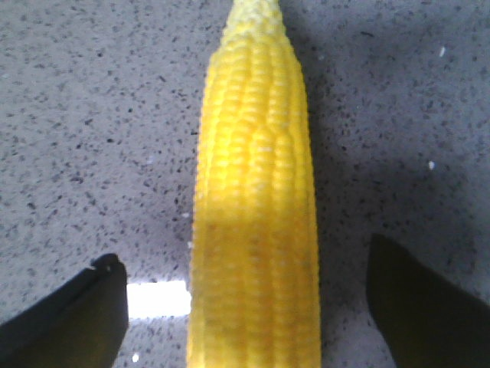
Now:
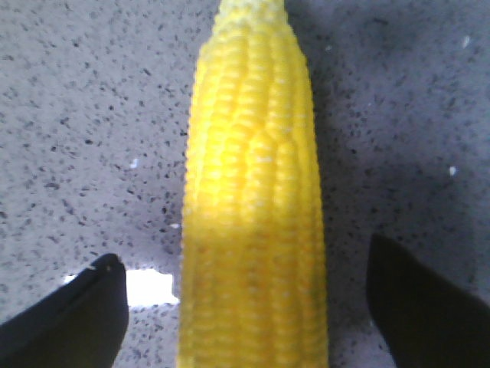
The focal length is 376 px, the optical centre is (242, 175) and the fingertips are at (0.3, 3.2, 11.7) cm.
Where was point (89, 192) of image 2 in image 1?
[110, 185]
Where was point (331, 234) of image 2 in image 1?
[325, 222]
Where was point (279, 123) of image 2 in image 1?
[278, 119]
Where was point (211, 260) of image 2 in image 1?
[220, 235]
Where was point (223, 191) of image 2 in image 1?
[230, 176]
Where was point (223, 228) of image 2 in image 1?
[230, 208]
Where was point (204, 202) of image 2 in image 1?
[214, 187]
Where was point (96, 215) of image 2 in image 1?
[115, 205]
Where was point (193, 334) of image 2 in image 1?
[204, 301]
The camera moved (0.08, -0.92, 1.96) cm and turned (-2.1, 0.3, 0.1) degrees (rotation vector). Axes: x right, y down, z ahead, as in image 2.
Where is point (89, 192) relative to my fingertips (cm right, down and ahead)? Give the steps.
Match in image 1: (110, 185)
Lens distortion: small
Corrected for the turn = (110, 185) rotated by (2.1, -0.3, -0.1) degrees = (108, 171)
Parallax in y = 171 − 192 = -21 px
Pixels from centre = 171 − 175 = -4 px
Depth = (focal length × move down − pixels from centre × move ahead) ÷ parallax = (376 × (-0.92) − (-4) × 1.96) ÷ (-21) = (-345.92 − (-7.84)) ÷ (-21) = -338.08 ÷ (-21) = 16.1 cm
Right of the camera = (x − centre x) × depth ÷ focal length = (89 − 242) × 16.1 ÷ 376 = -6.6 cm
Down from the camera = (y − centre y) × depth ÷ focal length = (192 − 175) × 16.1 ÷ 376 = 0.7 cm
Offset = (right, down, depth) − fingertips = (-6.6, 0.7, 16.1) − (0.3, 3.2, 11.7) = (-6.9, -2.5, 4.4) cm
If I closed now, would that point be between the fingertips? no
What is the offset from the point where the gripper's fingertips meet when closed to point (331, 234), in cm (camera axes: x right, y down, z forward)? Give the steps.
Match in image 1: (325, 222)
Lens distortion: small
Corrected for the turn = (325, 222) rotated by (2.1, -0.3, -0.1) degrees = (323, 208)
Parallax in y = 208 − 234 = -26 px
Pixels from centre = 208 − 175 = 33 px
Depth = (focal length × move down − pixels from centre × move ahead) ÷ parallax = (376 × (-0.92) − 33 × 1.96) ÷ (-26) = (-345.92 − 64.68) ÷ (-26) = -410.6 ÷ (-26) = 15.8 cm
Right of the camera = (x − centre x) × depth ÷ focal length = (331 − 242) × 15.8 ÷ 376 = 3.7 cm
Down from the camera = (y − centre y) × depth ÷ focal length = (234 − 175) × 15.8 ÷ 376 = 2.5 cm
Offset = (right, down, depth) − fingertips = (3.7, 2.5, 15.8) − (0.3, 3.2, 11.7) = (3.4, -0.7, 4.1) cm
If I closed now, would that point be between the fingertips? no
